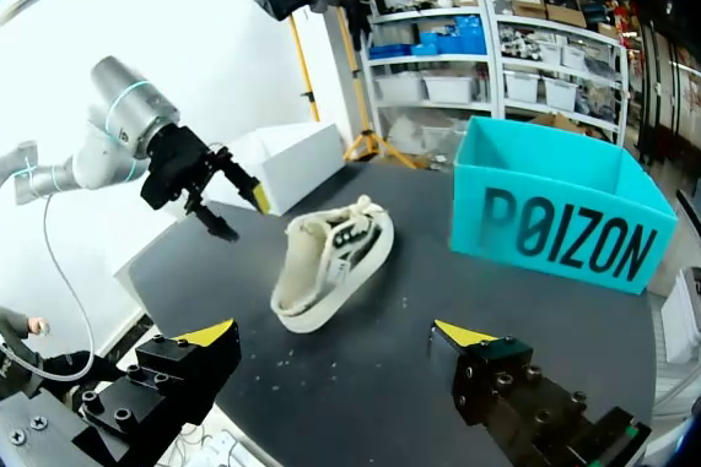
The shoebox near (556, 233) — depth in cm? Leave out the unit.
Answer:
26.5
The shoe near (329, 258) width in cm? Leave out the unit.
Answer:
13.9
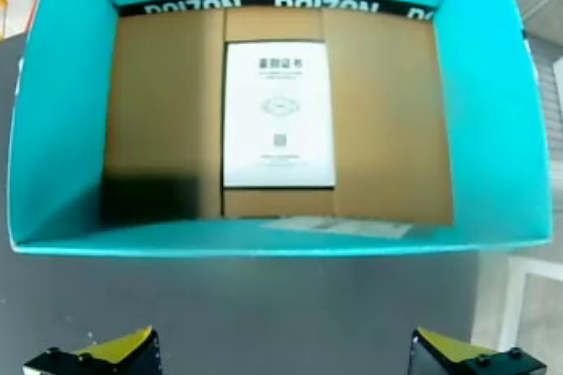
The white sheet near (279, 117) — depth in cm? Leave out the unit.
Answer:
34.7
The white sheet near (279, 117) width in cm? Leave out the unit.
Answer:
11.1
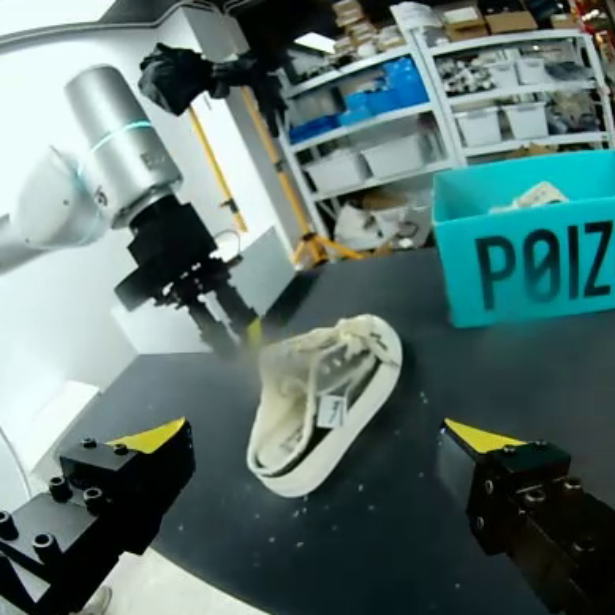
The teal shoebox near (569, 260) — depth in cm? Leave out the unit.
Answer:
31.8
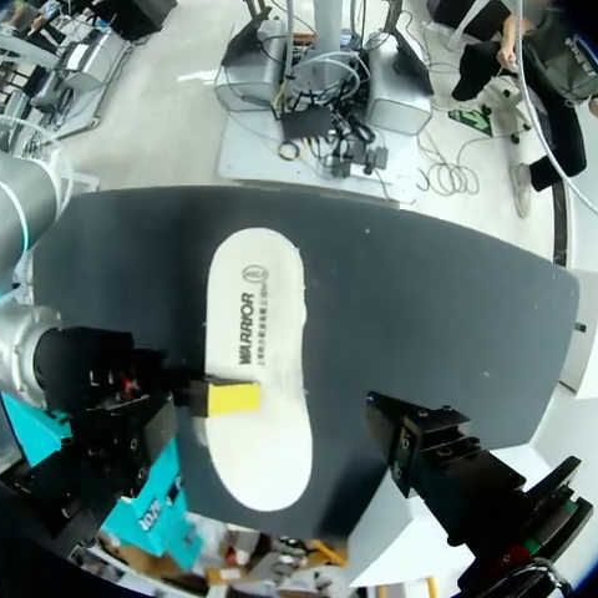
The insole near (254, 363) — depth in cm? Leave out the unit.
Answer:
18.4
